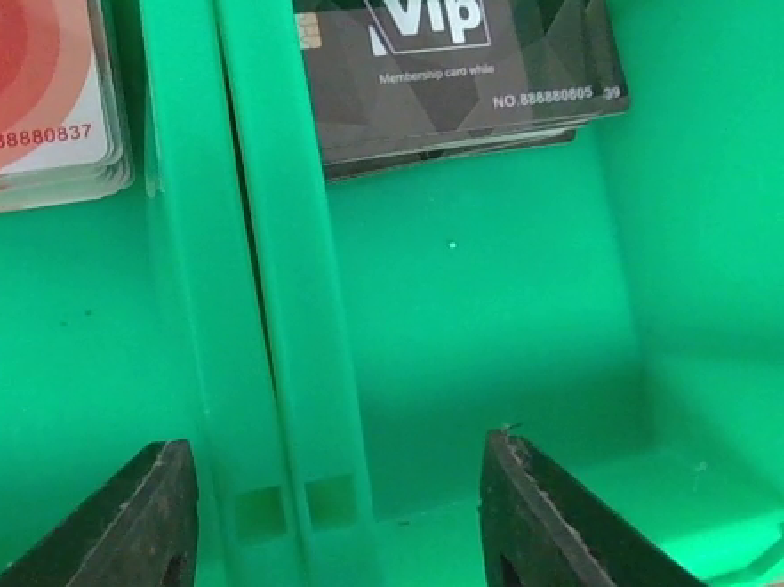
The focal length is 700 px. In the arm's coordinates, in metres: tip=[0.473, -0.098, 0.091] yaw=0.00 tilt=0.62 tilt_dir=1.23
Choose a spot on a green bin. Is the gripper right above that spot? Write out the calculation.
Green bin: pixel (472, 328)
Where the gripper would land: (340, 480)
Error right in the image ≈ 0.053 m
Error up in the image ≈ 0.020 m
Image right, in the arm's axes = (cos(yaw), sin(yaw)) = (cos(0.00), sin(0.00)) = (1.000, 0.000)
Image up, in the arm's axes = (-sin(yaw), cos(yaw)) = (0.000, 1.000)
Move = error right × image right + error up × image up = 0.053 × (1.000, 0.000) + 0.020 × (0.000, 1.000) = (0.053, 0.020) m
Goal = tip + move = (0.473, -0.098) + (0.053, 0.020) = (0.526, -0.078) m
Length of the move = √(0.053² + 0.020²) = 0.057 m
Lined up (within 0.02 m)? 0.057 ≥ 0.02, so no
